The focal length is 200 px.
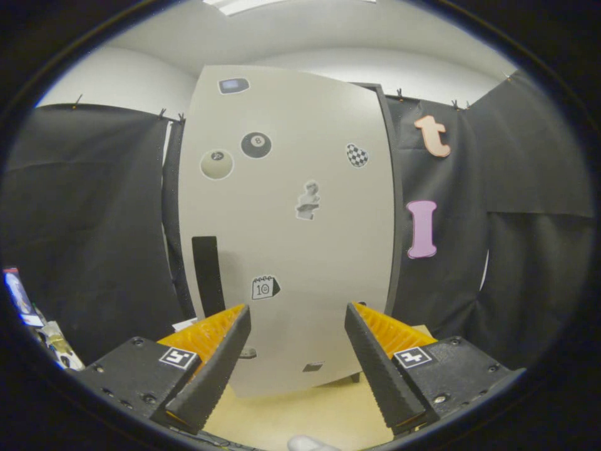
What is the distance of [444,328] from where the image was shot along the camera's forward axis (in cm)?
70.2

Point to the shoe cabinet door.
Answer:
(287, 238)

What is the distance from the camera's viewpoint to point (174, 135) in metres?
0.859

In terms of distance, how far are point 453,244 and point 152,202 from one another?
1466 mm

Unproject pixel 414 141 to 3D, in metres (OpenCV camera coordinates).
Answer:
(0.527, -0.444, 0.740)

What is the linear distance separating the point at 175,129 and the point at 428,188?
53.29 inches

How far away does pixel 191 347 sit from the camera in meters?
0.075

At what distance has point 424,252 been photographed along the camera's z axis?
2.501 feet

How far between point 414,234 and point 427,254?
125 millimetres

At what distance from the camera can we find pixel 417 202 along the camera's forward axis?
0.763 m

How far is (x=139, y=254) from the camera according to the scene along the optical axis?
741 mm

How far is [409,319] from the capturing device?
0.783 metres

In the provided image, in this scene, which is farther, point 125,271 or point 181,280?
point 181,280

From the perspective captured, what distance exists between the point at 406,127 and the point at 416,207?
0.442 meters

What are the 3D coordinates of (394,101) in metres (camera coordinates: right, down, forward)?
(0.483, -0.723, 0.742)

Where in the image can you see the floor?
(293, 410)

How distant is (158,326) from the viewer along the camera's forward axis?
2.437 ft
